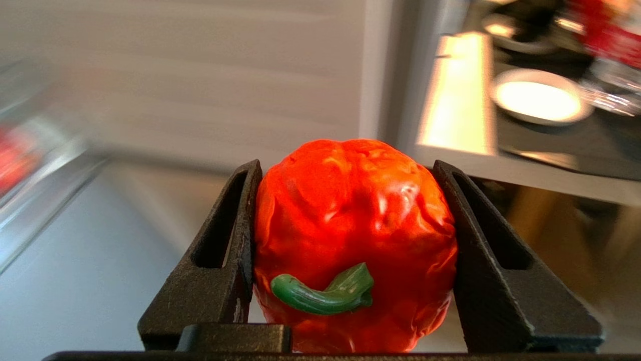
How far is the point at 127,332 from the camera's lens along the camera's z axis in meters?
0.755
